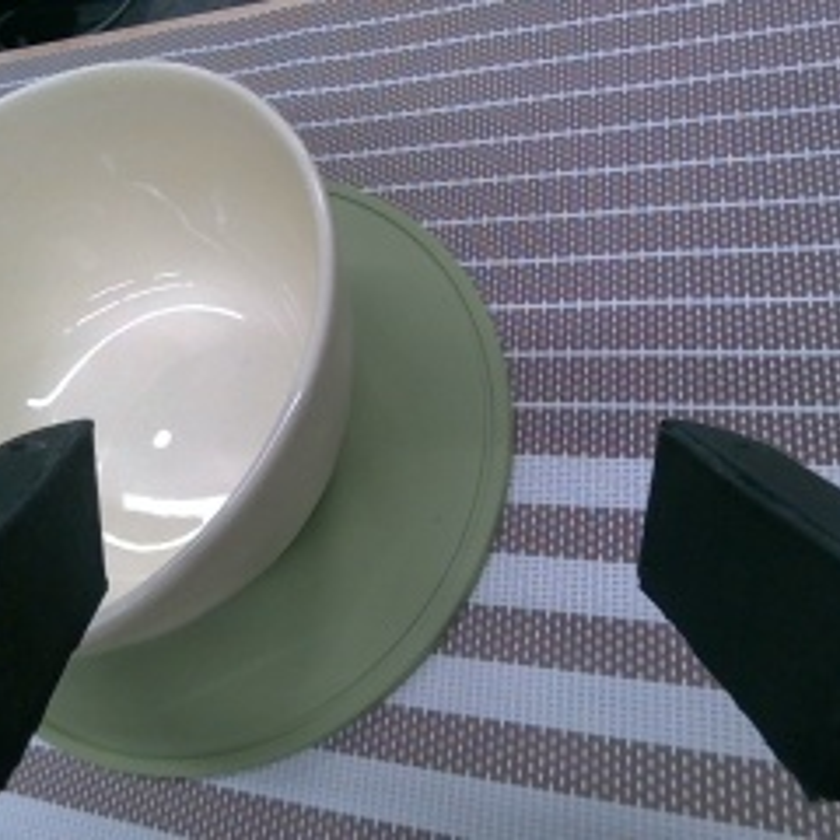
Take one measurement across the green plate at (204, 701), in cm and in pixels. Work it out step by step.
Physical size ≈ 13.3 cm
Edges: (190, 774), (464, 274)
Size in pixels = √((464 - 190)² + (774 - 274)²) = 570 px
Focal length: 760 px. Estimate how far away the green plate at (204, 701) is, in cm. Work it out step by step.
Depth = focal length · physical size / size in pixels = 760 · 13.3 / 570 = 17.7 cm
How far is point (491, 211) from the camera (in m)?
0.197
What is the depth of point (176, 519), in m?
0.189
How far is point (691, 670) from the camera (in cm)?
14.6
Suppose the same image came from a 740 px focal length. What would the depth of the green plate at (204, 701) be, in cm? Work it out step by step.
Depth = focal length · physical size / size in pixels = 740 · 13.3 / 570 = 17.3 cm
